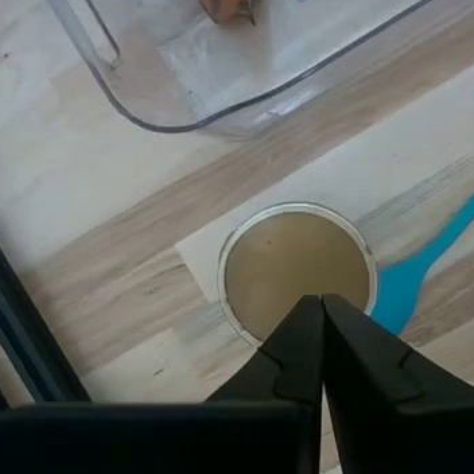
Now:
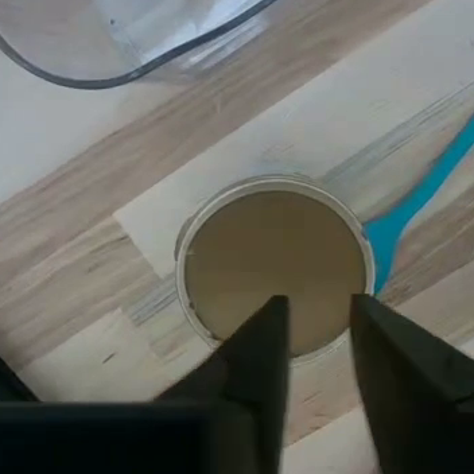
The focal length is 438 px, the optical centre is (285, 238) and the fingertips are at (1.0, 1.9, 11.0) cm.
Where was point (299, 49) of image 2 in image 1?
[339, 115]
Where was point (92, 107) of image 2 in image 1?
[166, 156]
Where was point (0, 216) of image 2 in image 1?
[85, 242]
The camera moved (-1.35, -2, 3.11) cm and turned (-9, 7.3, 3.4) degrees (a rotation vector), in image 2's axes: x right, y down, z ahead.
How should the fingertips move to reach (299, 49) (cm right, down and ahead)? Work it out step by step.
Same point in image 1: (339, 115)
Lens distortion: small
With the camera's turn undone = (339, 115) rotated by (9, -7.3, -3.4) degrees = (274, 36)
Shift in x = 274 − 299 = -25 px
Pixels from centre = 274 − 285 = -11 px
Depth = (focal length × move right − pixels from centre × move ahead) ÷ shift = (438 × (-1.35) − (-11) × 3.11) ÷ (-25) = (-591.3 − (-34.21)) ÷ (-25) = -557.09 ÷ (-25) = 22.3 cm
Right of the camera = (x − centre x) × depth ÷ focal length = (299 − 285) × 22.3 ÷ 438 = 0.7 cm
Down from the camera = (y − centre y) × depth ÷ focal length = (49 − 238) × 22.3 ÷ 438 = -9.6 cm
From the fingertips = (right, down, depth) − fingertips = (0.7, -9.6, 22.3) − (1.0, 1.9, 11.0) = (-0.3, -11.5, 11.3) cm
Between the fingers? no
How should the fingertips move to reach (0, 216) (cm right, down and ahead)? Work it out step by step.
Same point in image 1: (85, 242)
Lens distortion: small
With the camera's turn undone = (85, 242) rotated by (9, -7.3, -3.4) degrees = (9, 185)
Shift in y = 185 − 216 = -31 px
Pixels from centre = 185 − 238 = -53 px
Depth = (focal length × move down − pixels from centre × move ahead) ÷ shift = (438 × (-2) − (-53) × 3.11) ÷ (-31) = (-876 − (-164.83)) ÷ (-31) = -711.17 ÷ (-31) = 22.9 cm
Right of the camera ≈ -15.1 cm
Down from the camera ≈ -1.2 cm
From the fingertips = (right, down, depth) − fingertips = (-15.1, -1.2, 22.9) − (1.0, 1.9, 11.0) = (-16.1, -3.1, 11.9) cm
Between the fingers? no
